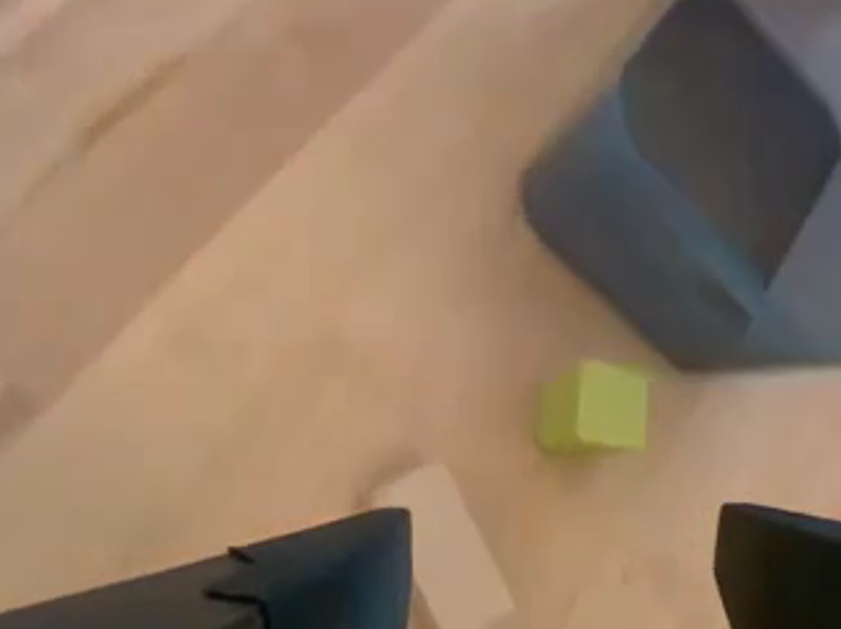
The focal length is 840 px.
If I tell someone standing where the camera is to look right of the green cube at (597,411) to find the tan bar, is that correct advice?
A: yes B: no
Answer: B
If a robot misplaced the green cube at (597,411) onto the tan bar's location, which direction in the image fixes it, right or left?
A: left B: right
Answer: B
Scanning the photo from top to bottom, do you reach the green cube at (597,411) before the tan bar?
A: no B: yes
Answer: B
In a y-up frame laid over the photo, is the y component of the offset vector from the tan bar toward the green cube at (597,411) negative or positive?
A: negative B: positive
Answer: B
